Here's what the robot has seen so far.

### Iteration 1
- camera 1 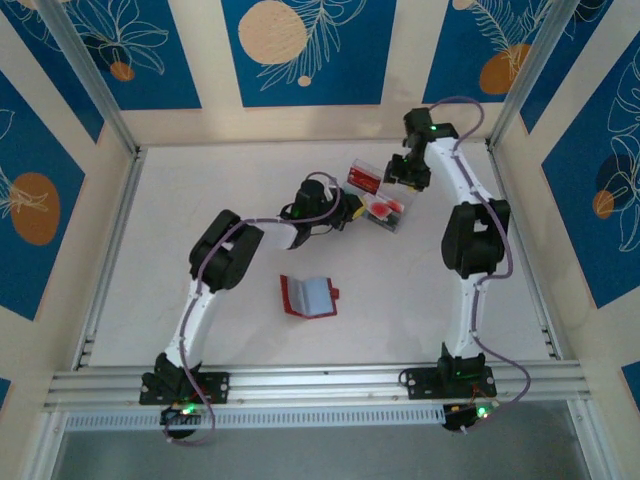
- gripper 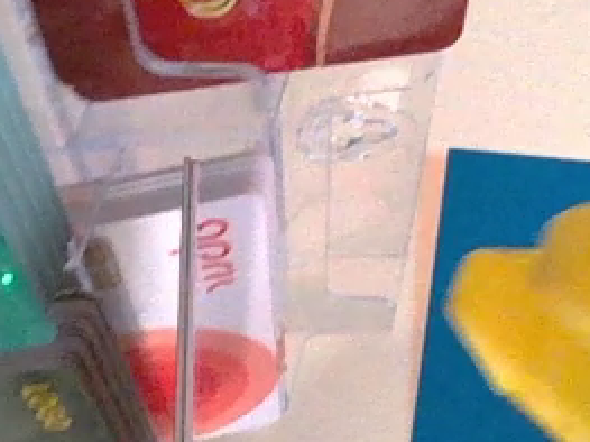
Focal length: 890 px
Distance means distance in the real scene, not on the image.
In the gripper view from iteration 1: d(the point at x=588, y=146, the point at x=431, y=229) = 102 mm

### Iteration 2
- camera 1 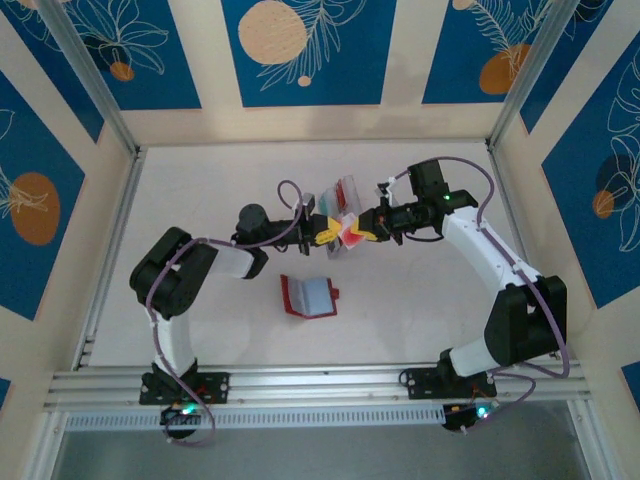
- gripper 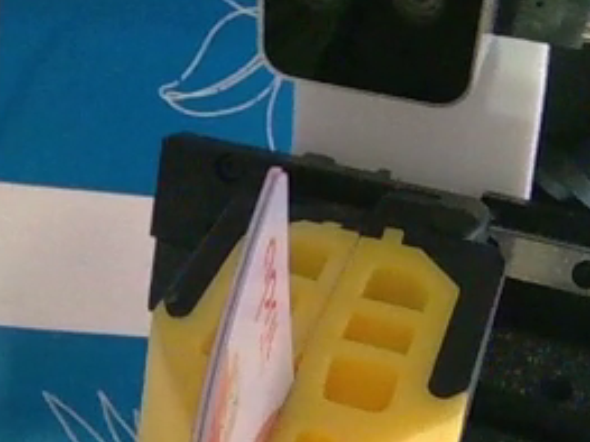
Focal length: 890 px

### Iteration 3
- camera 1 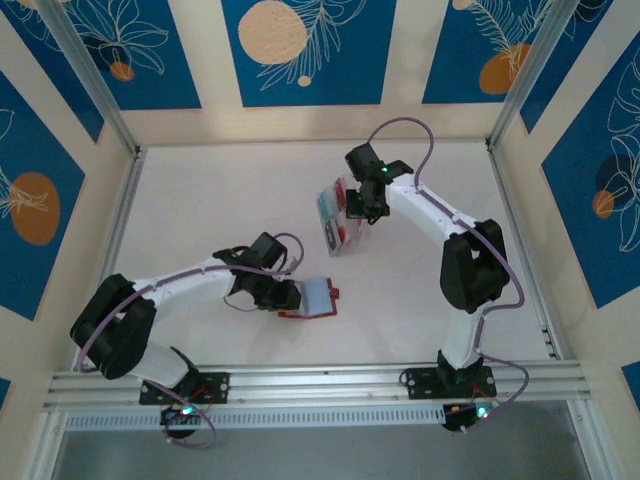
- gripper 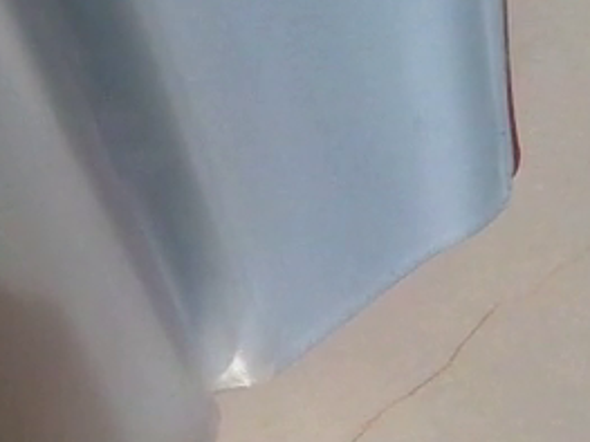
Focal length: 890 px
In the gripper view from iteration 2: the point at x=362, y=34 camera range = 170 mm
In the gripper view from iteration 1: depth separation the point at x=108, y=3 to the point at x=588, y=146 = 455 mm
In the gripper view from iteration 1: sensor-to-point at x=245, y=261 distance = 110 mm
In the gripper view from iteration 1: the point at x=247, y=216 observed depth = 105 mm
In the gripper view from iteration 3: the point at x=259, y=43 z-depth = 112 mm
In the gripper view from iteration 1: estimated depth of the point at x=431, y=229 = 559 mm
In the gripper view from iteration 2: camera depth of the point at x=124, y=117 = 640 mm
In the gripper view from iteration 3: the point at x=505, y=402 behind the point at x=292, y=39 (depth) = 92 mm
